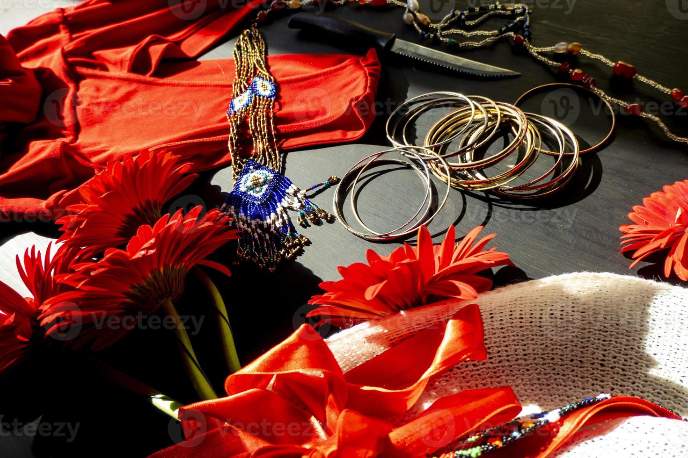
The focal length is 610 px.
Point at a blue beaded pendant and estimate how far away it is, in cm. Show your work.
Location: (269, 215)
Edge pixels: (257, 162), (279, 261)
Size in pixels = √((279 - 257)² + (261 - 162)²) = 101 px
Physical size ≈ 7.3 cm
Distance from the camera = focal length · physical size / size in pixels = 610 · 7.3 / 101 = 44.1 cm
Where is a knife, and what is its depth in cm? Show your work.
Location: (394, 45)
Edge pixels: (293, 16), (518, 74)
Size in pixels = √((518 - 293)² + (74 - 16)²) = 232 px
Physical size ≈ 19.3 cm
Distance from the camera = focal length · physical size / size in pixels = 610 · 19.3 / 232 = 50.7 cm
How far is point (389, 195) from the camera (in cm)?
44.2
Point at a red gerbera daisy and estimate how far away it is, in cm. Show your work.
Location: (408, 278)
Edge pixels: (308, 314), (508, 254)
Size in pixels = √((508 - 308)² + (314 - 254)²) = 209 px
Physical size ≈ 10.8 cm
Distance from the camera = focal length · physical size / size in pixels = 610 · 10.8 / 209 = 31.5 cm
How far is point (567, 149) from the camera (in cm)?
43.4
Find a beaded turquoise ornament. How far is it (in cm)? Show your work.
Location: (263, 166)
Edge pixels: (245, 30), (274, 269)
Size in pixels = √((274 - 245)² + (269 - 30)²) = 241 px
Physical size ≈ 17.8 cm
Distance from the camera = focal length · physical size / size in pixels = 610 · 17.8 / 241 = 45.1 cm
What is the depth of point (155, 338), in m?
0.389
